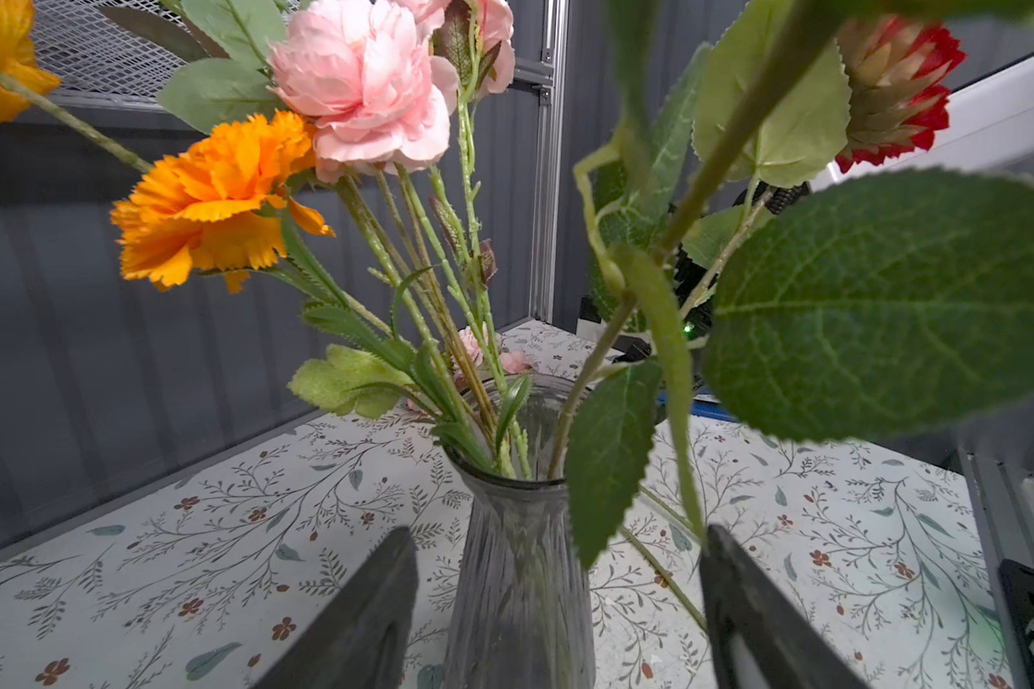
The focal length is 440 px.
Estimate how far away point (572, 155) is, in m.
0.866
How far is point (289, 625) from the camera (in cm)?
34.1
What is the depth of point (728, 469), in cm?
53.8
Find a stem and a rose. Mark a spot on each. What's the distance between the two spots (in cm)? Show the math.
Stem: at (85, 130), depth ≈ 17.4 cm
Rose: at (358, 73), depth ≈ 16.1 cm
Gap in the image plane ≈ 11.7 cm
Depth gap = 17.4 − 16.1 = 1.3 cm
Total distance = √(gap in the image plane² + depth gap²) = √(11.7² + 1.3²) = 11.8 cm
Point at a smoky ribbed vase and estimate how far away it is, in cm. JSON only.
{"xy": [523, 633], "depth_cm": 23.8}
